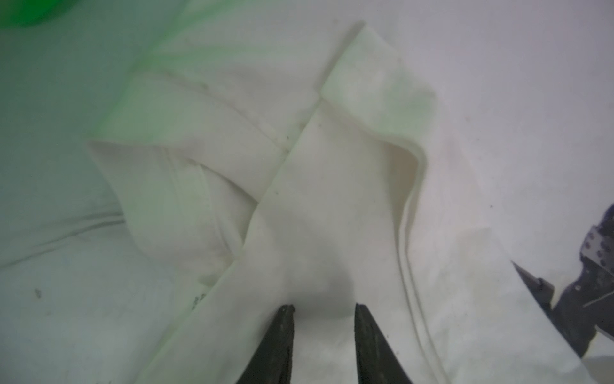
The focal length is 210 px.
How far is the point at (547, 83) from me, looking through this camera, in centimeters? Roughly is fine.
Approximately 10 centimeters
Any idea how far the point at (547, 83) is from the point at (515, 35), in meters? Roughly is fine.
Approximately 0.03 meters
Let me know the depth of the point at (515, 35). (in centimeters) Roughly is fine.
Approximately 10 centimeters
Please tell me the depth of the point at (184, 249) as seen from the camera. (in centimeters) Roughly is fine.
Approximately 8 centimeters
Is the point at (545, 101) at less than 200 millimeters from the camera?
Yes
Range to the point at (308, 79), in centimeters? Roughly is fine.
Approximately 9 centimeters
